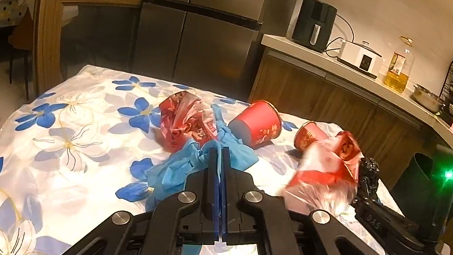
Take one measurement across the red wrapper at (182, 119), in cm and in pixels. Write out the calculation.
Real size ≈ 7.8 cm
Edge pixels: (160, 125), (213, 113)
Size in pixels = √((213 - 160)² + (125 - 113)²) = 54 px
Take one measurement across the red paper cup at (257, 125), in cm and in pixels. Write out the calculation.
Real size ≈ 6.8 cm
Edge pixels: (244, 109), (269, 139)
Size in pixels = √((269 - 244)² + (139 - 109)²) = 39 px
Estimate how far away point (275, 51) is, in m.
0.958
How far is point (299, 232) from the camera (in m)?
0.065
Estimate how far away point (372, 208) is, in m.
0.130
